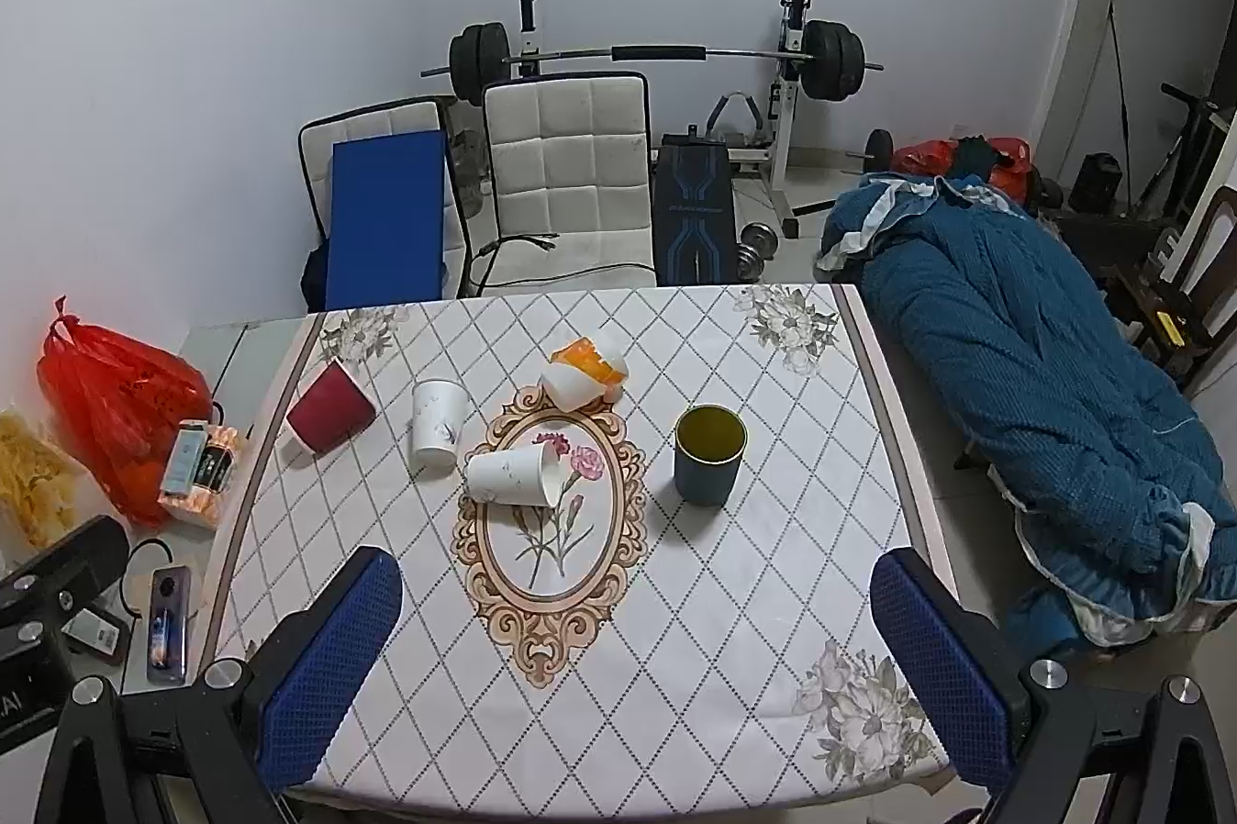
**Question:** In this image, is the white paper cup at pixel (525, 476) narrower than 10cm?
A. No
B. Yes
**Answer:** B

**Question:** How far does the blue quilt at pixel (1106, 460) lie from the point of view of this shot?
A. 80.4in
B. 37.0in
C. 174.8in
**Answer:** B

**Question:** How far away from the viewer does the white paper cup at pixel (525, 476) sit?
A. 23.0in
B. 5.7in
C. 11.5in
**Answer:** A

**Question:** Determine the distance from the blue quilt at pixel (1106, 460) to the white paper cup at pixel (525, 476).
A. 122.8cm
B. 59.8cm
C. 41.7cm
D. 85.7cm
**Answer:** A

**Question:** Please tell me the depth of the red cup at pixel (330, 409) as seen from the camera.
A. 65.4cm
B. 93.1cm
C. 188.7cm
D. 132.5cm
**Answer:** A

